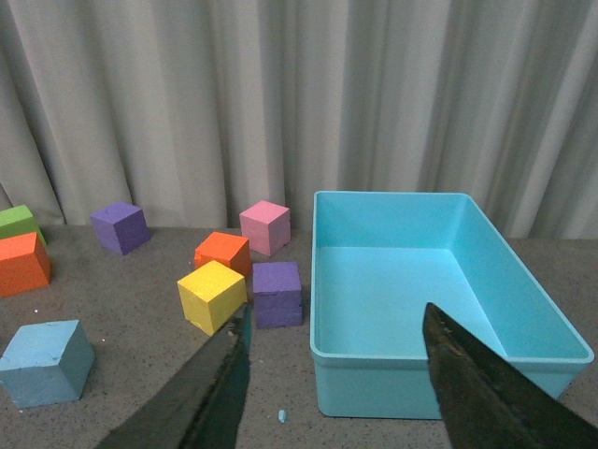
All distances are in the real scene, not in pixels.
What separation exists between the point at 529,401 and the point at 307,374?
1.213 ft

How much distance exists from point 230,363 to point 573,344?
1.192 ft

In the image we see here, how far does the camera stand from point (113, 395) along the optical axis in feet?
1.285

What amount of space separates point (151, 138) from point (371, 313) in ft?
1.486

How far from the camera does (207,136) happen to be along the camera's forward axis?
61.6cm

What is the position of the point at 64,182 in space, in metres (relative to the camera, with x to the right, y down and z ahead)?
(-0.428, -0.084, 0.672)

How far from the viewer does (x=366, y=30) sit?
564mm

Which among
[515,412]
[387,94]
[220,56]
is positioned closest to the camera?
[515,412]

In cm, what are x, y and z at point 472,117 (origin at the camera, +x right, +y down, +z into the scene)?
(28.8, -18.6, 61.6)

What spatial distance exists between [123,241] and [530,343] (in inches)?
23.15

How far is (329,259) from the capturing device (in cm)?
60.1

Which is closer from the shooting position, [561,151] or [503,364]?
[503,364]

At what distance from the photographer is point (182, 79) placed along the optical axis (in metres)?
0.559

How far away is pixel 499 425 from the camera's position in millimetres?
68

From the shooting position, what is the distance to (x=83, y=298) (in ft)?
1.723

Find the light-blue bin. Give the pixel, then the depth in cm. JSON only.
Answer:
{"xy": [411, 374], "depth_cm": 31.7}

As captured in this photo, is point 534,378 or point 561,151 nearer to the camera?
point 534,378

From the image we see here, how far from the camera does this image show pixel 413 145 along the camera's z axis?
61.6 centimetres
